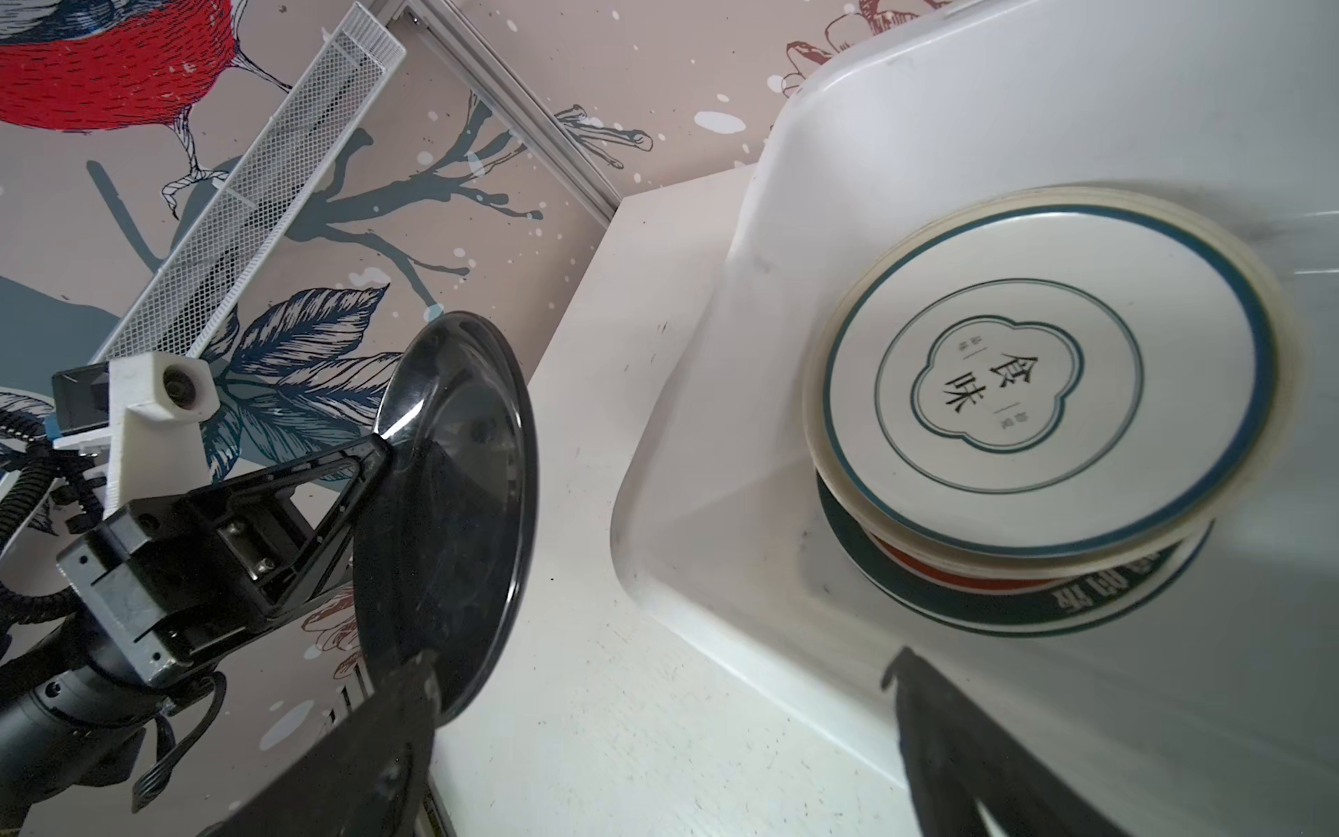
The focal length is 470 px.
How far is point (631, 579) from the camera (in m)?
0.21
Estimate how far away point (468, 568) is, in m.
0.18
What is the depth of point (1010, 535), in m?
0.21
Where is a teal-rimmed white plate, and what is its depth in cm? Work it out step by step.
Location: (1048, 379)
Opposite edges: (1006, 197), (1091, 571)
Apparent span = sqrt((1091 - 1006)^2 + (571 - 197)^2) = 384 px
Actual span ≈ 19.2 cm
Depth = focal length * actual span / apparent span = 470 * 19.2 / 384 = 23.5 cm
